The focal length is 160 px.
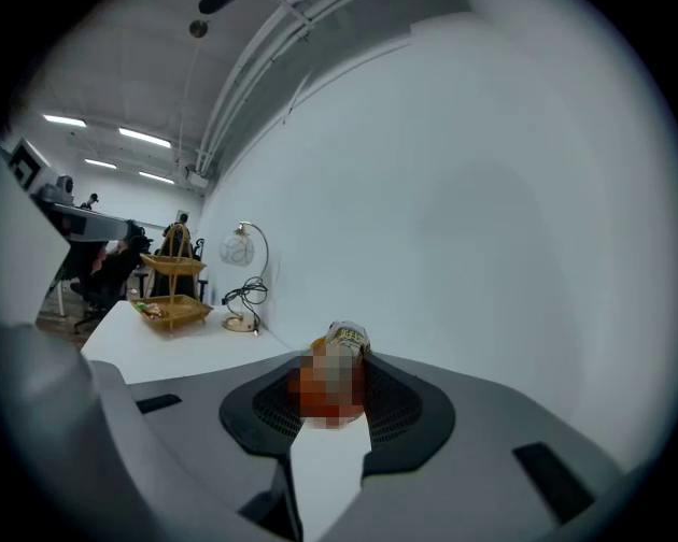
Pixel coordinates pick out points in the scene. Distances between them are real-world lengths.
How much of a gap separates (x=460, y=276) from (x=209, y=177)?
5520mm

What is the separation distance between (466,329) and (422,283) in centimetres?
11.3

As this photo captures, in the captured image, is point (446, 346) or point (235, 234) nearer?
point (446, 346)

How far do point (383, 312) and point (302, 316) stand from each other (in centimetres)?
26.0

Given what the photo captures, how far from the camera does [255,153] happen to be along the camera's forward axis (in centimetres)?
117.1

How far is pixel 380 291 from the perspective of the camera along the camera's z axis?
0.34 m

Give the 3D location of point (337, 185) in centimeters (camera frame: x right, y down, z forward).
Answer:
(-0.5, -25.9, 46.0)

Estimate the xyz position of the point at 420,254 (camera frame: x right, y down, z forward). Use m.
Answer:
(0.155, -0.032, 0.292)

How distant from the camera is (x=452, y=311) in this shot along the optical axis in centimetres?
24.3

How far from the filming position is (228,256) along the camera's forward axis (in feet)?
1.67

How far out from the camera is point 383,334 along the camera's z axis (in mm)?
317

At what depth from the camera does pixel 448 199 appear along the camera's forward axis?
0.27 metres

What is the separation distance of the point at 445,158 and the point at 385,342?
0.41m

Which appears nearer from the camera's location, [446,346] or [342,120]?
[446,346]

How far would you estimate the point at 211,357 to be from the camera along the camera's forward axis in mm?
335

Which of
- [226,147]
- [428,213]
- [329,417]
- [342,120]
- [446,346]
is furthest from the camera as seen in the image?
[226,147]

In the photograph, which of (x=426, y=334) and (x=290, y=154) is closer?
(x=426, y=334)

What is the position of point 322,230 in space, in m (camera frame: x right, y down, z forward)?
(-0.049, -0.120, 0.473)

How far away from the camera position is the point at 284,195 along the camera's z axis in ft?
2.16

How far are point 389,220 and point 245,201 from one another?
3.652 ft

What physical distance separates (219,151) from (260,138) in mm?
3059

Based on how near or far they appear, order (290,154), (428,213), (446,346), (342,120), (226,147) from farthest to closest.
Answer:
(226,147) → (290,154) → (342,120) → (428,213) → (446,346)

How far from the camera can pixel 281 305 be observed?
0.56 m
